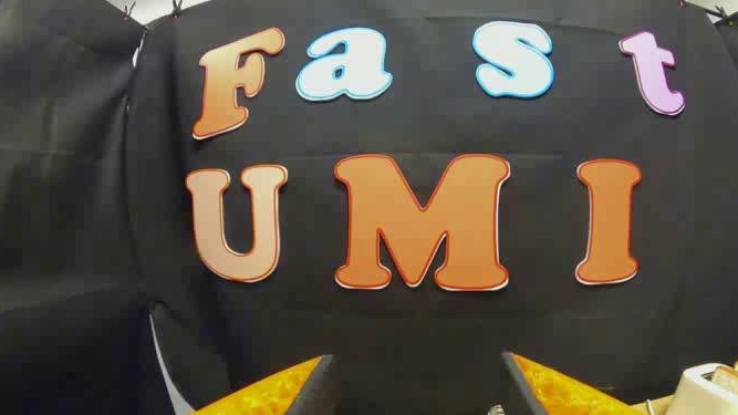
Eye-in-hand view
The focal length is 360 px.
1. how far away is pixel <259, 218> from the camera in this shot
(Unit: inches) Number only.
32.6
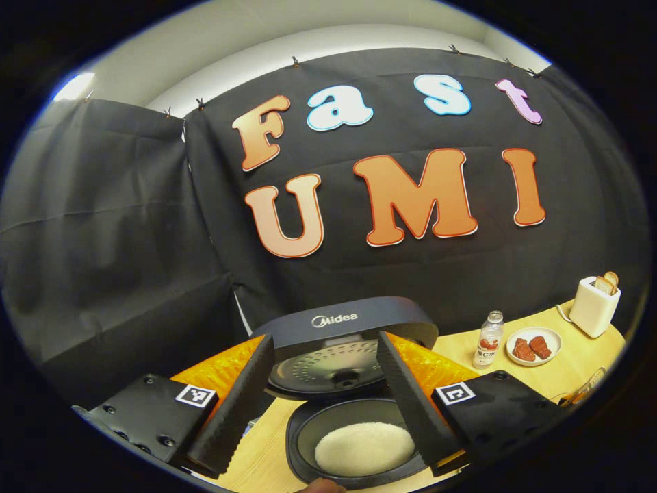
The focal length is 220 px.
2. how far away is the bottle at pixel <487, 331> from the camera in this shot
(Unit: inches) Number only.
15.7
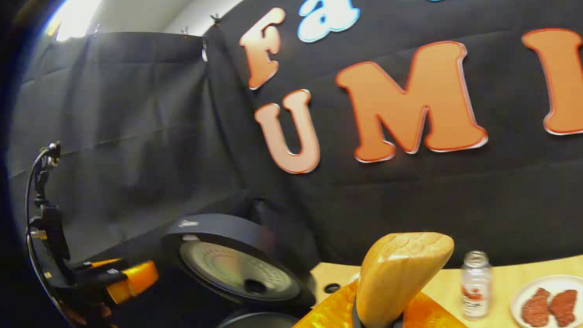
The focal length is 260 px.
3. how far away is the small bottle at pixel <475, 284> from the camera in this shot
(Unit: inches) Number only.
12.1
